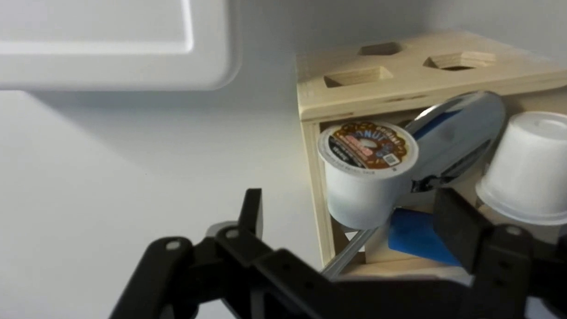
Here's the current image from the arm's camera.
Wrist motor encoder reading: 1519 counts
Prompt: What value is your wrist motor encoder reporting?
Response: My wrist motor encoder is reporting 1519 counts.

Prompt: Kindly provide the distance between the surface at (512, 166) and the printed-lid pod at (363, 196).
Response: It comes to 8.0 centimeters.

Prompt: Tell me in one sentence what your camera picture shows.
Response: My black gripper is over a white surface, near a wooden box with cut-out holes that has white pods, a shiny metal object and something blue in or beside it.

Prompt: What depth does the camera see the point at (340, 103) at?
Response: Estimated at 18.0 centimeters.

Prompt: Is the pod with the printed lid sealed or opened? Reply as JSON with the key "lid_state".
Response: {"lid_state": "sealed"}

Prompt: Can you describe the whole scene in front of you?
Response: A light wooden box with shaped holes in its top panel sits on a white surface at the right. Two white pods, a shiny silver object with a thin shaft and a blue item are gathered in its open side. Part of a white, round-cornered object shows at the upper left, and my black gripper fingers are at the bottom.

